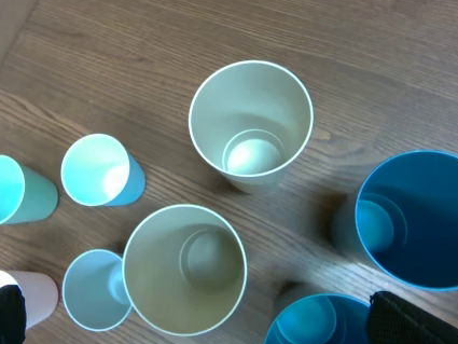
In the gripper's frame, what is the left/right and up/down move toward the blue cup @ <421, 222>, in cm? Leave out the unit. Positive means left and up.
(-19.5, -9.6)

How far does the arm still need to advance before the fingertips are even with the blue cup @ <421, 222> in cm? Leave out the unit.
18.8

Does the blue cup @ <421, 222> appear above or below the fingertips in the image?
above

